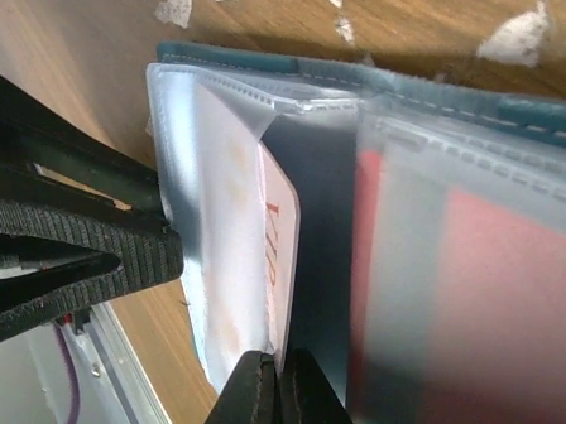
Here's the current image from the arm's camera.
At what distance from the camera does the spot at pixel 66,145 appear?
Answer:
12.9 cm
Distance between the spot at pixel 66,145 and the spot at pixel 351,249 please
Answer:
8.5 cm
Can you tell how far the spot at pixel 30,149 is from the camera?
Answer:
13.1 cm
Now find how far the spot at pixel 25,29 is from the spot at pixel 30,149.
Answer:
18.1 cm
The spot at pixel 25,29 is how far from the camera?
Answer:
27.1 cm
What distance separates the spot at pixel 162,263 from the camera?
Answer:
12.3 cm
